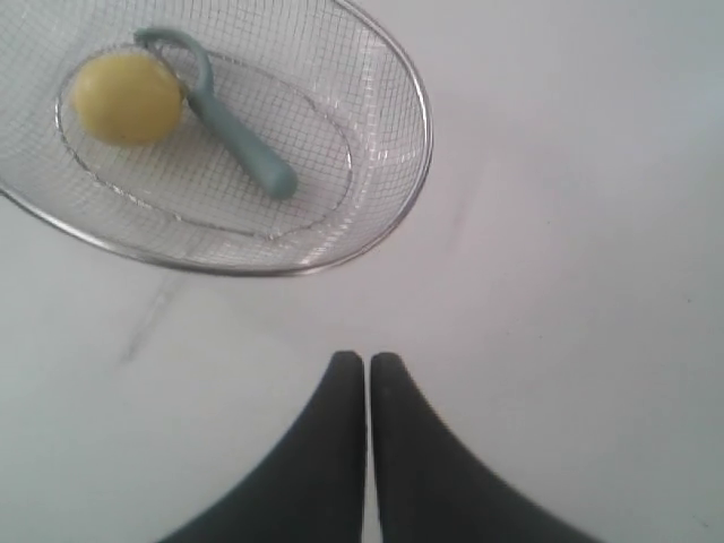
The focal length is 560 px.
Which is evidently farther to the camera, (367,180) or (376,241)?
(367,180)

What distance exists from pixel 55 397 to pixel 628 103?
1.520 feet

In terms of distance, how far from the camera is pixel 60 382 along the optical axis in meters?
0.34

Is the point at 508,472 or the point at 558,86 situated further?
the point at 558,86

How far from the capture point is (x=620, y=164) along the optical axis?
1.424 ft

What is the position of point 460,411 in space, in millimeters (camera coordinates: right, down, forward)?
(65, 106, 365)

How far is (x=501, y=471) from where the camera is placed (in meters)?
0.35

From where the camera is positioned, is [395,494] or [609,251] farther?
[609,251]

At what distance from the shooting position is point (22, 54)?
38.7cm

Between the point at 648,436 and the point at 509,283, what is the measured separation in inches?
5.21

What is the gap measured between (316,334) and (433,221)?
0.387 feet

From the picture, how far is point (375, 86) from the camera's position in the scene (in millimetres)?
375

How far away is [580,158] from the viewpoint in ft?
1.42

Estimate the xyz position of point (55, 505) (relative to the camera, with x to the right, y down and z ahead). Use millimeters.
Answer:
(-175, 148, 324)

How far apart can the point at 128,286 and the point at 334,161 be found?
16.4 cm

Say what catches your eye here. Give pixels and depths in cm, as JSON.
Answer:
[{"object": "basket", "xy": [417, 96], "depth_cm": 34.7}, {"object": "lemon", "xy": [126, 98], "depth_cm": 34.7}, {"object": "peeler", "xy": [239, 139], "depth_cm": 38.4}]

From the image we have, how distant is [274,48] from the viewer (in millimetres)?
403

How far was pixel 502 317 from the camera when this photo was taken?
388 millimetres
